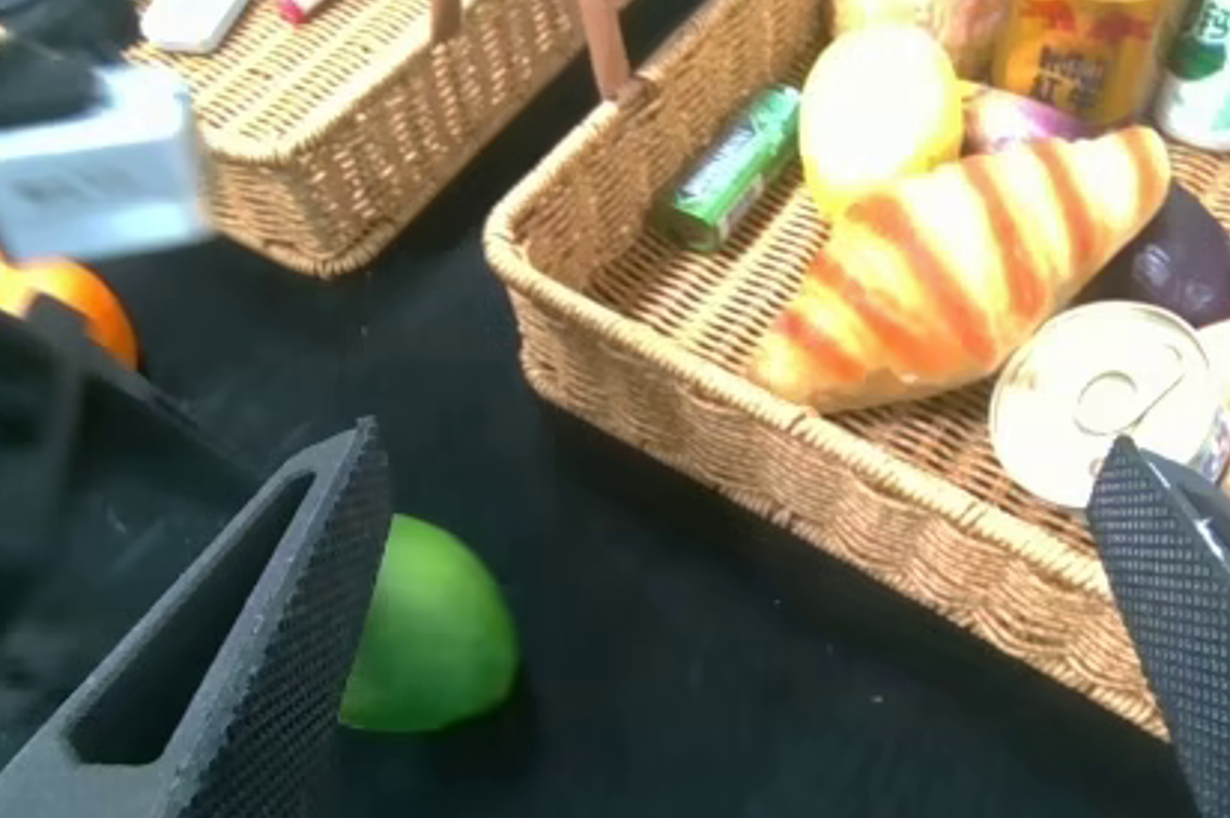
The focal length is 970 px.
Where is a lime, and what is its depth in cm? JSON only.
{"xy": [428, 628], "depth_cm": 27.4}
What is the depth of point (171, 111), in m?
0.184
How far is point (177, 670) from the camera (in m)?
0.089
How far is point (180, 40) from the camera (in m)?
0.477
